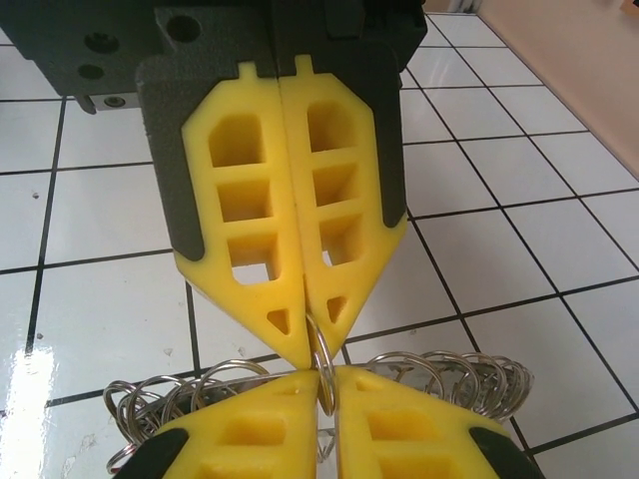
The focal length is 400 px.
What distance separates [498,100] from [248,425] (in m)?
0.549

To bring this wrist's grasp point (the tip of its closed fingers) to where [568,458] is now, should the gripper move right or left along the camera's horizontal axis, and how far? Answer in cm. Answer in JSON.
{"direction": "right", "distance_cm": 16.3}

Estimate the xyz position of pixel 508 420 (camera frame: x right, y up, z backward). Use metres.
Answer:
(0.130, -0.121, -0.267)

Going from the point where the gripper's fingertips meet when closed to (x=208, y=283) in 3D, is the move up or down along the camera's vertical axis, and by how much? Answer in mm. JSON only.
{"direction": "up", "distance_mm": 26}

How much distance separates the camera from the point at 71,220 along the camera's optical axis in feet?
1.008

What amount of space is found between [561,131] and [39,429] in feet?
1.927

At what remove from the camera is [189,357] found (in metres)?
0.259

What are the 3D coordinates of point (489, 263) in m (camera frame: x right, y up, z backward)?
(0.150, -0.018, -0.345)

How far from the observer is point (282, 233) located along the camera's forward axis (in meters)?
0.083

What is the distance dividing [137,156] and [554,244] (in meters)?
0.397

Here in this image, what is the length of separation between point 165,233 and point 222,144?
252 mm

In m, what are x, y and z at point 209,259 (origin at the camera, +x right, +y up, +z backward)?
(-0.022, -0.003, -0.080)

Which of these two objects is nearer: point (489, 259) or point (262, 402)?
point (262, 402)

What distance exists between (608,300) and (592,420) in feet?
0.380

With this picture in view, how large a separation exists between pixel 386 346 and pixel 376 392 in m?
0.217

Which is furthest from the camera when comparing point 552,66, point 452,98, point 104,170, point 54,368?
point 552,66

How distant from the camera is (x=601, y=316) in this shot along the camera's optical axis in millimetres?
329

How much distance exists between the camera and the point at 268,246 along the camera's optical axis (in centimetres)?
9.0

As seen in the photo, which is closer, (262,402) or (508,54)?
(262,402)

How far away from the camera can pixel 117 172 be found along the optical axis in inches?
13.49

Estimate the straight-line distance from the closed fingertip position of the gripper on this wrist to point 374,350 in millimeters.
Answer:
198

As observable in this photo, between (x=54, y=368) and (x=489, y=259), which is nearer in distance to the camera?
(x=54, y=368)

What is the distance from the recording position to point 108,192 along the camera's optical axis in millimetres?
329

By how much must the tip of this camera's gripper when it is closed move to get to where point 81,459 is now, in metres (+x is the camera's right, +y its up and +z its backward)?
(-0.135, -0.086, -0.125)

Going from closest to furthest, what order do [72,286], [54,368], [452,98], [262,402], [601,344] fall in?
[262,402]
[54,368]
[72,286]
[601,344]
[452,98]

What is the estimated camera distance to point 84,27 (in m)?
0.082

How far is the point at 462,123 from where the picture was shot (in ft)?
1.530
